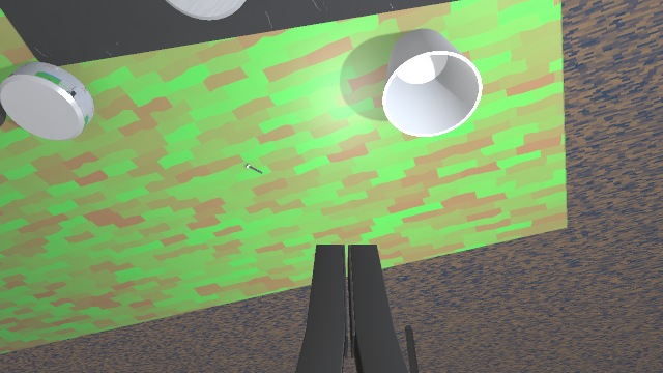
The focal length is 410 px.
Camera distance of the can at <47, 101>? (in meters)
approx. 0.438 m
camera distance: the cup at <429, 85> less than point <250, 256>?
yes
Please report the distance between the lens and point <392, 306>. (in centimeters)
approx. 248.1 cm
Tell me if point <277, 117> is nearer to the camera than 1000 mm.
yes
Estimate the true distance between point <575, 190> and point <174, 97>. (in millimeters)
approx. 1818 mm
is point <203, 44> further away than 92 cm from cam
no
